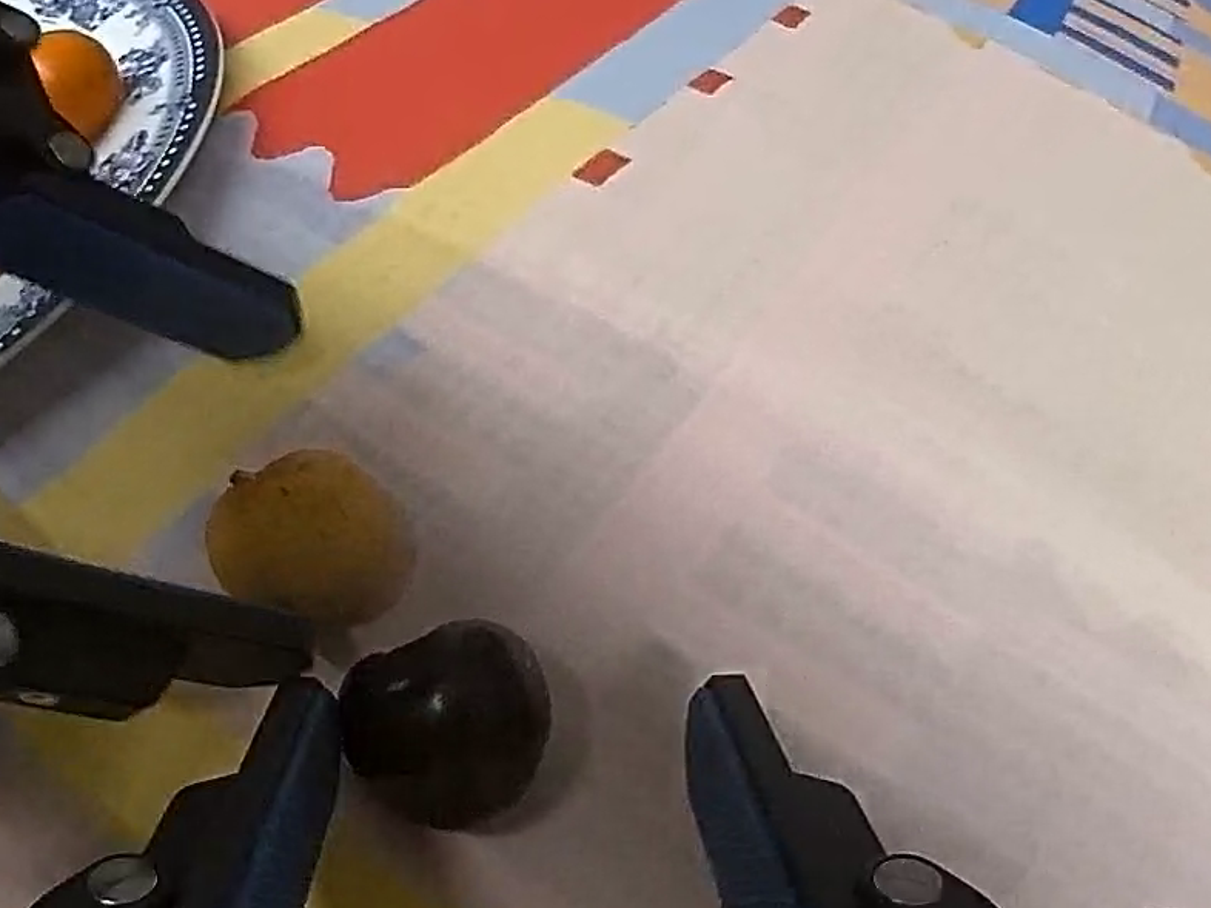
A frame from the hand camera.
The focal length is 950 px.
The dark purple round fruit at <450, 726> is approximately 2.6 centimeters in width.
